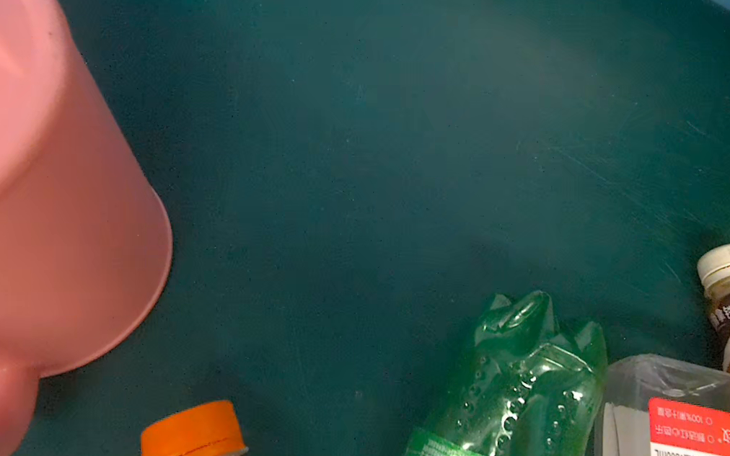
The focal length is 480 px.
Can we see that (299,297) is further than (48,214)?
Yes

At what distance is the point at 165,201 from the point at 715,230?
315 mm

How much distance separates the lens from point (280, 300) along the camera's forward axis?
9.18 inches

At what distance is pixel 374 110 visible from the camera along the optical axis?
0.912 ft

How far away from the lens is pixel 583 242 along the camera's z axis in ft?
0.860

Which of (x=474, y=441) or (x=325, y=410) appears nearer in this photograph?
(x=474, y=441)

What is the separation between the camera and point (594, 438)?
0.225m

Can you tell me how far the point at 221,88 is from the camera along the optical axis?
271mm

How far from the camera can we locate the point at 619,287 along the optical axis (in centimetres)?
25.5

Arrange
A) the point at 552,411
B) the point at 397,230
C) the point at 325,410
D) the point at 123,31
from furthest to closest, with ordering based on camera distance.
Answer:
1. the point at 123,31
2. the point at 397,230
3. the point at 325,410
4. the point at 552,411

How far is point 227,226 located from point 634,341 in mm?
217

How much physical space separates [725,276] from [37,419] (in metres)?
0.324

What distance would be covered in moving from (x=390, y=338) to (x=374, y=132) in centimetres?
10.6

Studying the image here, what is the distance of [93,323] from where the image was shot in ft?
0.623

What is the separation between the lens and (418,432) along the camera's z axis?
0.195m

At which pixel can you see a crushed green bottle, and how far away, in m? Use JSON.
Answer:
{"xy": [503, 435], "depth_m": 0.183}

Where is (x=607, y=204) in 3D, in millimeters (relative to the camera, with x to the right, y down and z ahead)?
(147, -13, 274)

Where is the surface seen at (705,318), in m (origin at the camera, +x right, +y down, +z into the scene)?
(0.197, 0.049, 0.255)
